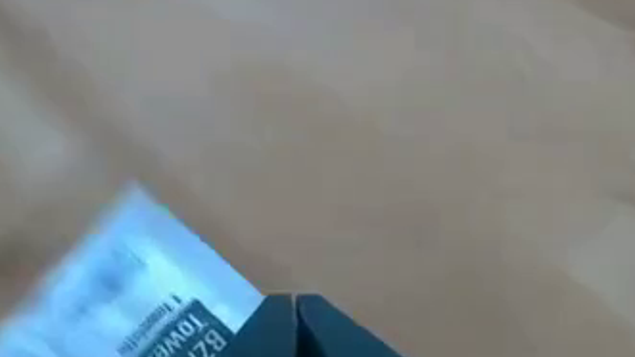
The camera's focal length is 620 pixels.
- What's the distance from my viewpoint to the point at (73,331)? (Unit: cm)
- Estimated at 12.3 cm.
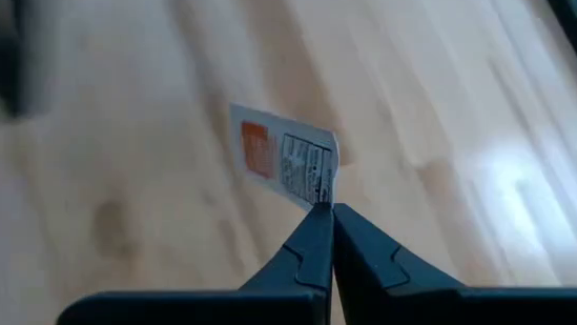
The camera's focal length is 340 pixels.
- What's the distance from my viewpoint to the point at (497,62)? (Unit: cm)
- Estimated at 32.3 cm.
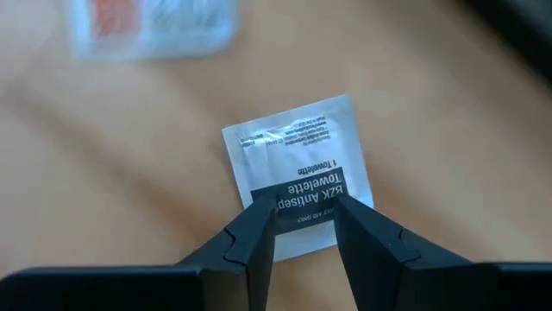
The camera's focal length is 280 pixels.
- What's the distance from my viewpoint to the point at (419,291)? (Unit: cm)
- Estimated at 5.2 cm.
